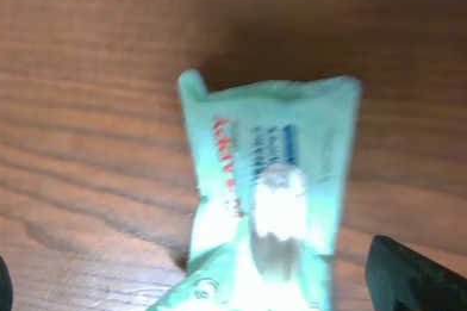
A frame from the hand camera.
is the mint wipes packet left of the jaws
no

How much does the wrist need to advance for the fingertips to be even with the mint wipes packet? A rough figure will do. Reply in plain English.
Looking down the gripper's axis, the fingertips are behind the mint wipes packet by 3 inches.

